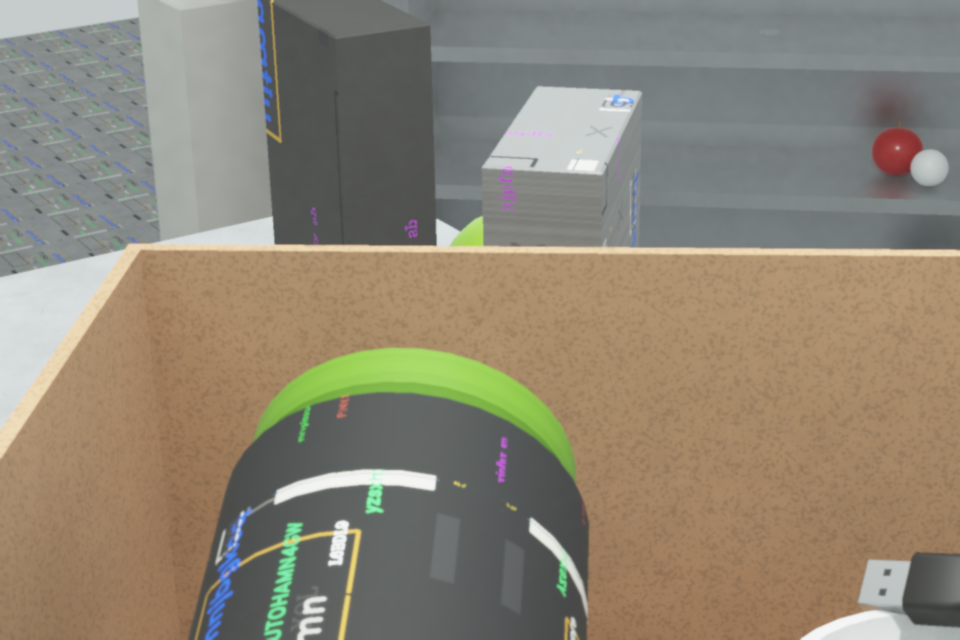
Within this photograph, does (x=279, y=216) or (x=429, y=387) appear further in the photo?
(x=279, y=216)

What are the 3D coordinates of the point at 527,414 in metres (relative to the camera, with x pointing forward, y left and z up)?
(0.374, -0.010, -0.020)

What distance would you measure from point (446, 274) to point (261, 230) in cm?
50.9

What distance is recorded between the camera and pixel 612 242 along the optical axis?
1.814 feet

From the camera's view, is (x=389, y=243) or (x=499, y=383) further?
(x=389, y=243)

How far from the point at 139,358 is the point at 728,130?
1.837m

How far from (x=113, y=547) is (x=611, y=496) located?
137 mm

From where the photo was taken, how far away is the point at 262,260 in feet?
1.525

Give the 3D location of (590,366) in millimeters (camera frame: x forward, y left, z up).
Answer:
(471, -30, -13)

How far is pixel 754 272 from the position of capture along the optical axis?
0.457 m

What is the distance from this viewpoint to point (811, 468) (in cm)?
47.9

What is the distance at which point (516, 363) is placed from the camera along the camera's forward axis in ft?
1.548

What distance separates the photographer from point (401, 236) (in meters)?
0.686

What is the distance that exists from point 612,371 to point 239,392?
10.2 centimetres

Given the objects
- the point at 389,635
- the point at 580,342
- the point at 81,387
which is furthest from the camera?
the point at 580,342

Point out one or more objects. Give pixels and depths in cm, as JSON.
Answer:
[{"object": "jar", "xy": [400, 511], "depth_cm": 33.2}]

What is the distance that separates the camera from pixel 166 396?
0.483 metres

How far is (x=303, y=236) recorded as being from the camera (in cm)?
71.9
